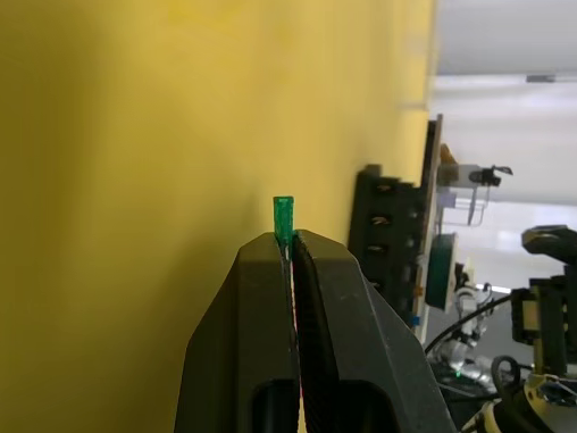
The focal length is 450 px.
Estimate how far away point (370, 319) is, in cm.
6.4
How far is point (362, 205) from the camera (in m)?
0.22
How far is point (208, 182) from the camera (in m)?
0.10
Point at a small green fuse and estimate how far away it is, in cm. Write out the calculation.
Position in the image: (284, 217)
Edges: (283, 196), (283, 249)
Size in the image = 249 - 196 = 53 px
True size ~ 1.1 cm
Distance from the camera = focal length * true size / size in the image = 450 * 1.1 / 53 = 9.3 cm
